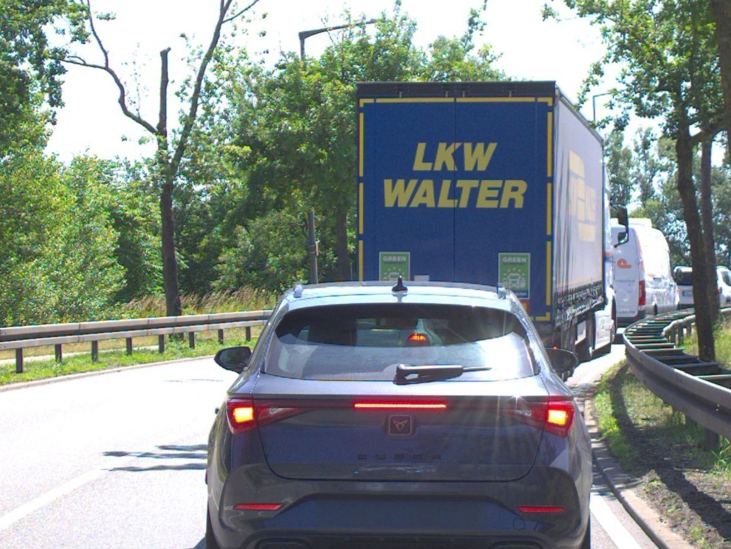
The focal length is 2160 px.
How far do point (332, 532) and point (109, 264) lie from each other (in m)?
46.2

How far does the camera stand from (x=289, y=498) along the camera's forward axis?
28.9 ft

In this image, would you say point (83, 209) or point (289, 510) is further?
point (83, 209)

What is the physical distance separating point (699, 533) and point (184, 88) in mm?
32677

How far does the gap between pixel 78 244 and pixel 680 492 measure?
3749 centimetres

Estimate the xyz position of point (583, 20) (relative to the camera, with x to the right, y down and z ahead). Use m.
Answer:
(2.88, -3.34, 28.66)

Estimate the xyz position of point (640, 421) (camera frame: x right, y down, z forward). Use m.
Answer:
(2.56, 1.36, 20.17)

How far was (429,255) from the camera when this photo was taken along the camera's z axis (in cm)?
2790

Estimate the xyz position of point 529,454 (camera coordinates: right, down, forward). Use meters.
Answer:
(0.67, 0.73, 8.89)

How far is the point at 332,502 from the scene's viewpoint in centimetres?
883

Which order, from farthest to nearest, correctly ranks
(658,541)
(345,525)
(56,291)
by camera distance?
(56,291), (658,541), (345,525)

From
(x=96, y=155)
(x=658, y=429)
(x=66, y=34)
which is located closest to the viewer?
(x=658, y=429)

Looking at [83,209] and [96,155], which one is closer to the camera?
[83,209]

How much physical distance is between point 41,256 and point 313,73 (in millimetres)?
9298

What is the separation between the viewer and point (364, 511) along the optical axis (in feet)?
29.1

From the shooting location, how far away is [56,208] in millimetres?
45030

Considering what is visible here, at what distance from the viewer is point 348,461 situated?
29.0ft

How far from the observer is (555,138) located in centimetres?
2763

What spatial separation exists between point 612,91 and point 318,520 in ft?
69.8

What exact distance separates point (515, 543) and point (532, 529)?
0.10m

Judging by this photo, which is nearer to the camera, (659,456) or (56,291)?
(659,456)

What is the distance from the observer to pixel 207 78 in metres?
42.7

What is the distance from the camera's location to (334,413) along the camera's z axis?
29.2 ft
